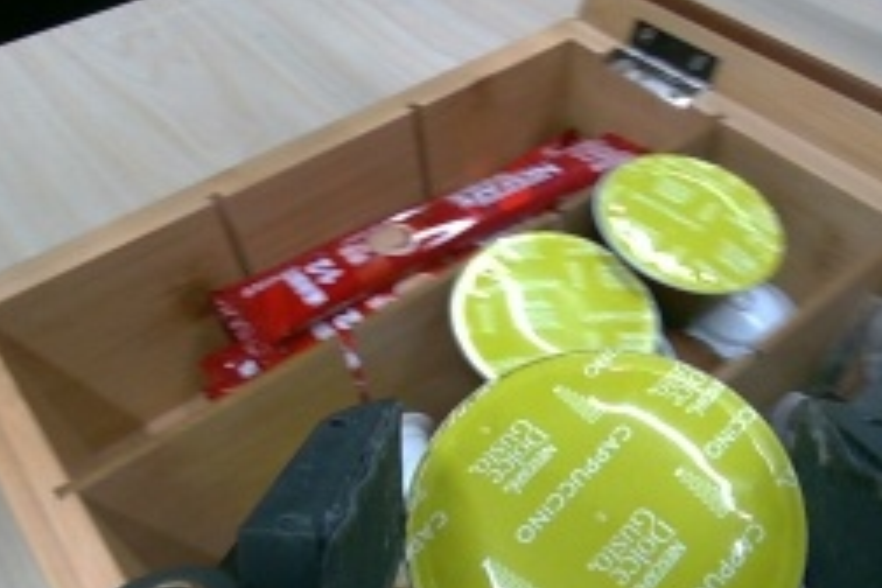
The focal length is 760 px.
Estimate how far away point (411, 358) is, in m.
0.204
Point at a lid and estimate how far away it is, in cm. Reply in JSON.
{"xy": [607, 509], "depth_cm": 8.8}
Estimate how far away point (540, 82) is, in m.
0.273
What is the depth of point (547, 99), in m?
0.280
